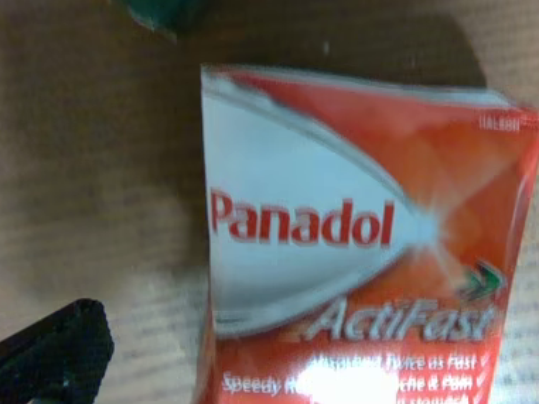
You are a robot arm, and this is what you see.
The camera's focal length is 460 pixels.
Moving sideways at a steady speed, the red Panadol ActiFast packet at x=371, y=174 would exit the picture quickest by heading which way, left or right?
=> right
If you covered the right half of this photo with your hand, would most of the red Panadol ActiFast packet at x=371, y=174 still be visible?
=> no
